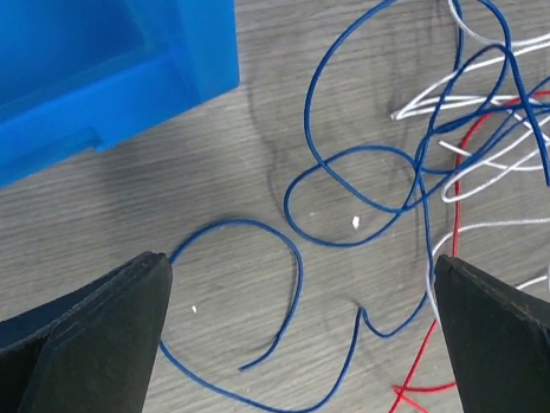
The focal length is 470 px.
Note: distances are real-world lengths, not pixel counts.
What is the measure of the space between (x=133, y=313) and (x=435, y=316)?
0.170 metres

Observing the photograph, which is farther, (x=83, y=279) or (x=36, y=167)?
(x=83, y=279)

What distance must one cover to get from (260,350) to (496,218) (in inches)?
5.46

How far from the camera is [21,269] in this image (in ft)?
0.568

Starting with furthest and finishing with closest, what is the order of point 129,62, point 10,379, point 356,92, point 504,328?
point 356,92, point 129,62, point 504,328, point 10,379

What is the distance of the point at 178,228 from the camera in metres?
0.187

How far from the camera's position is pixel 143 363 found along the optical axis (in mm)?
128

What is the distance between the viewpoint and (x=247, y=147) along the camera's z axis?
18.8 cm

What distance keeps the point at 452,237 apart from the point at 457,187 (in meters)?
0.026

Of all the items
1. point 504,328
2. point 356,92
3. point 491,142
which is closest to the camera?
point 504,328

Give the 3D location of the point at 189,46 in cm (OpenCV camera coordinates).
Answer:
(-1.8, -3.5, 10.3)

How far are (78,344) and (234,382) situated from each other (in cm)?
13.0

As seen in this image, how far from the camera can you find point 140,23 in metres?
0.163

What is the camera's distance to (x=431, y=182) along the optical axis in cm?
21.9

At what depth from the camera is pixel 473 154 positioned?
223 mm

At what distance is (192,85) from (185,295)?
0.101 m

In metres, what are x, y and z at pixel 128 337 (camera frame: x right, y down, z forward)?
(-0.036, 0.033, 0.118)

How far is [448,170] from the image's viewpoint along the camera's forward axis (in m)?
0.220

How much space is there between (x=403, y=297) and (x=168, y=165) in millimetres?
131

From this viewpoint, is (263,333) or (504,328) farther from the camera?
(263,333)

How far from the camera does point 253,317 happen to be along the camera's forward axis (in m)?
0.206

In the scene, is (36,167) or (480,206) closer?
(36,167)

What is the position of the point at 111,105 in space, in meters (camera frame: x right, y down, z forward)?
(-0.040, -0.025, 0.118)
